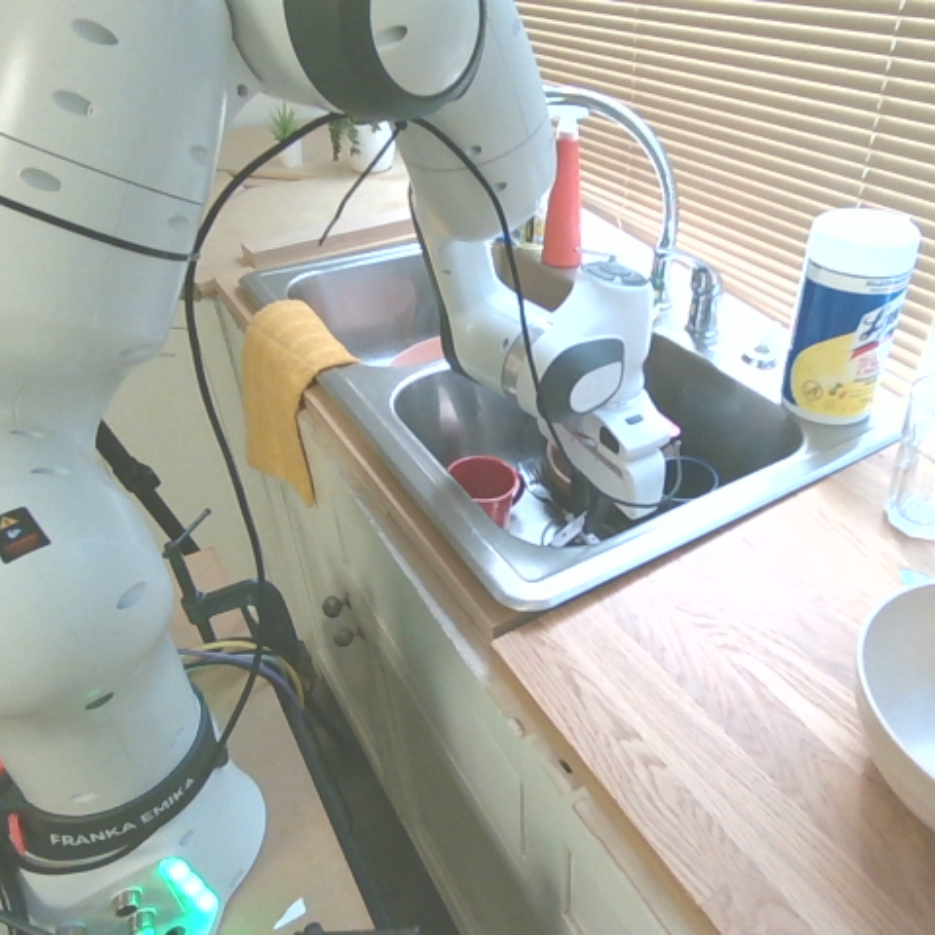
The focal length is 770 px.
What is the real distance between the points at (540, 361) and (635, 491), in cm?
19.3
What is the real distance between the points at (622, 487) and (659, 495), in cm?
4.1
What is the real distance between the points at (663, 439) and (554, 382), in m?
0.165
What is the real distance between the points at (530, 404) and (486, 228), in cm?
19.9
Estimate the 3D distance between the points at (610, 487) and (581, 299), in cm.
22.6
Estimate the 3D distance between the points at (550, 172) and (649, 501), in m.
0.389
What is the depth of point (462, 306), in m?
0.723
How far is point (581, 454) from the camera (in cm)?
88.2
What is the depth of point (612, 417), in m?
0.796
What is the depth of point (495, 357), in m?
0.719
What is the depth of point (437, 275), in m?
0.686
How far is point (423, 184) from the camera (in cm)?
53.5
